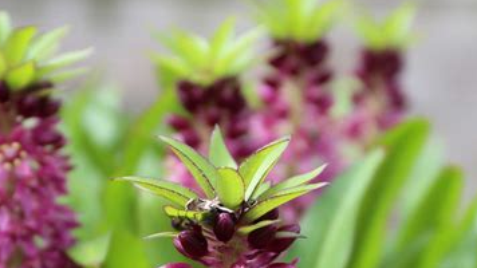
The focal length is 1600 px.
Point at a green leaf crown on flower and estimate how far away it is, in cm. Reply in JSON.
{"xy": [228, 182], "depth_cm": 49.7}
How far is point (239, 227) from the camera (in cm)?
50.3
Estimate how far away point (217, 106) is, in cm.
72.9
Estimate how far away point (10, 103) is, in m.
0.631
